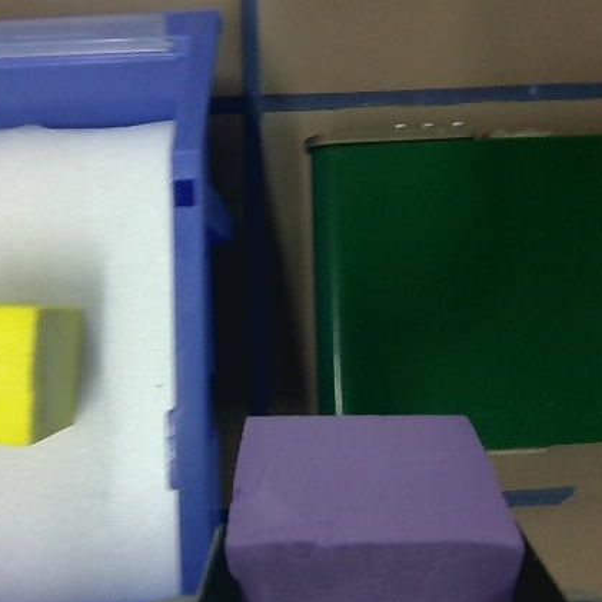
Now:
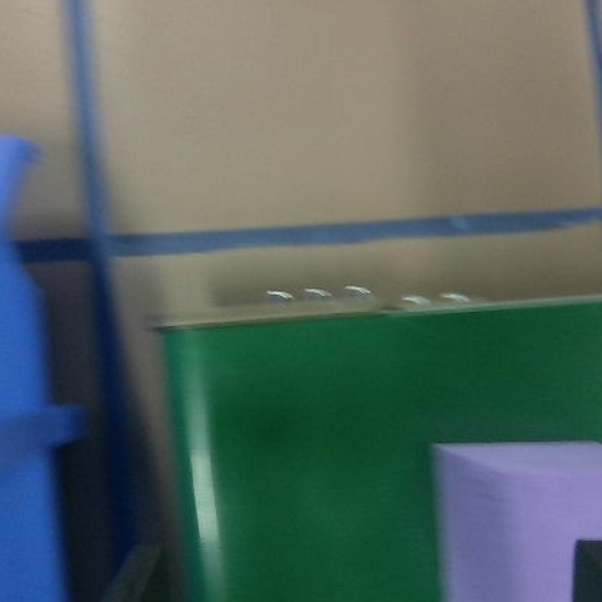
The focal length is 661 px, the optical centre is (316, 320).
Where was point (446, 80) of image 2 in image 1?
out of view
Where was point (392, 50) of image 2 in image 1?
out of view
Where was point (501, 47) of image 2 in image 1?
out of view
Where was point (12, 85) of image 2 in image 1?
out of view
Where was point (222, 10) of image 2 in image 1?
out of view
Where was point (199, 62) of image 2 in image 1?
out of view
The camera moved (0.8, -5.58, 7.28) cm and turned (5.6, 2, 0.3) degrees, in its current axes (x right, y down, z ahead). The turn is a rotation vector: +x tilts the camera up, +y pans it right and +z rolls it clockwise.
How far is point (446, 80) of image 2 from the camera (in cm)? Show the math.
Match in image 1: out of view, so can't triangulate
Estimated depth ≈ 32.2 cm
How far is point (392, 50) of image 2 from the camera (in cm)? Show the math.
Match in image 1: out of view, so can't triangulate
Estimated depth ≈ 32.0 cm
